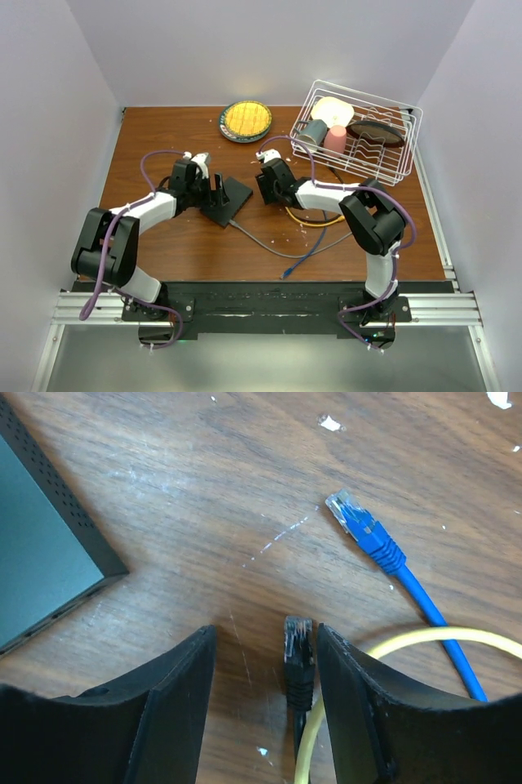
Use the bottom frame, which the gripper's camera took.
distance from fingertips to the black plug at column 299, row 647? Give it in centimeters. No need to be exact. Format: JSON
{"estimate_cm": 2}

